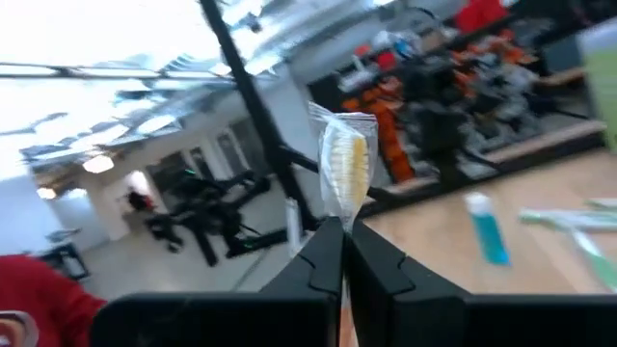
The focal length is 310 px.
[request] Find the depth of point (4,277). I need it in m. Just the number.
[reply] 0.71
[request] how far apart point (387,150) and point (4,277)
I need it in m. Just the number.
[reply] 2.35
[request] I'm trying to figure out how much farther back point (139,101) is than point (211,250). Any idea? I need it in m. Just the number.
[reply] 3.36
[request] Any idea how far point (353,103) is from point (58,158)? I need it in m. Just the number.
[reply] 4.19
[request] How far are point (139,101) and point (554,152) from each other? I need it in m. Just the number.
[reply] 4.59
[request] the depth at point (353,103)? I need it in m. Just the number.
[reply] 2.61
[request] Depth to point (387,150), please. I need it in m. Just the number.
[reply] 2.59
